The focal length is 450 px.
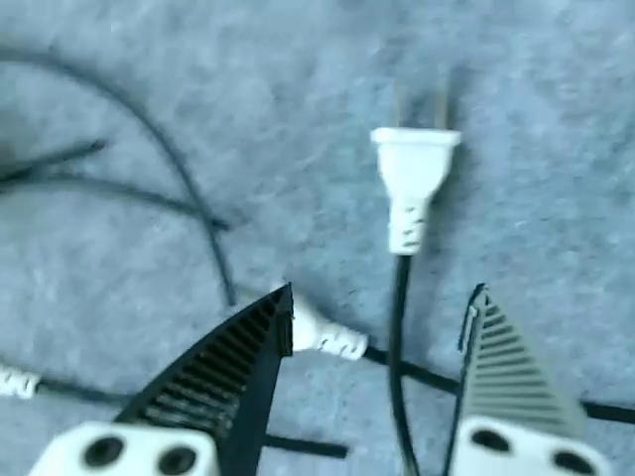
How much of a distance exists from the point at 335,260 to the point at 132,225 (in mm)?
71

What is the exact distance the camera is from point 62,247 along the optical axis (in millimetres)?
159

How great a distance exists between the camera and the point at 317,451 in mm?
182

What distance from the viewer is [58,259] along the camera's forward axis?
0.161 meters

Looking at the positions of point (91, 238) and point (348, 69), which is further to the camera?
point (91, 238)

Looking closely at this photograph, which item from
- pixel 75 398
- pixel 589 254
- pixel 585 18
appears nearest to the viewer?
pixel 585 18

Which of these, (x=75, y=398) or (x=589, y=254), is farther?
(x=75, y=398)

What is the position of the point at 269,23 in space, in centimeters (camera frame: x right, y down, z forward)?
(-1.4, -6.1, 12.7)

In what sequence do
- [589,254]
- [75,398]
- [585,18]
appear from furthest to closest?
[75,398]
[589,254]
[585,18]

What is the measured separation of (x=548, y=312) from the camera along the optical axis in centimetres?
15.2

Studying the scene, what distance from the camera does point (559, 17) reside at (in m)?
0.120

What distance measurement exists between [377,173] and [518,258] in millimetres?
54

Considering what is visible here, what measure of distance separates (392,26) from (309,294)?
0.088 meters

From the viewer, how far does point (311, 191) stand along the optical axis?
144 millimetres

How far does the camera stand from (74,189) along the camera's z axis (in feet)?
0.494

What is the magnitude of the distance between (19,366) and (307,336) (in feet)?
0.399

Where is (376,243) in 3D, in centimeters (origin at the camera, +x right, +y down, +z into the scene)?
(2.0, 0.1, 14.9)

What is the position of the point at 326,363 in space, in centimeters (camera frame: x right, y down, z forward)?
(0.4, 4.6, 16.7)

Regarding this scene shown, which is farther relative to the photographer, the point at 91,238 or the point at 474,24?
the point at 91,238

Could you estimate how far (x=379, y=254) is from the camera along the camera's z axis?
150 millimetres

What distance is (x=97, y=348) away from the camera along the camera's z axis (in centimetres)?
17.4

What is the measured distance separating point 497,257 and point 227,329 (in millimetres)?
91

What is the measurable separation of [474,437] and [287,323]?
0.186ft
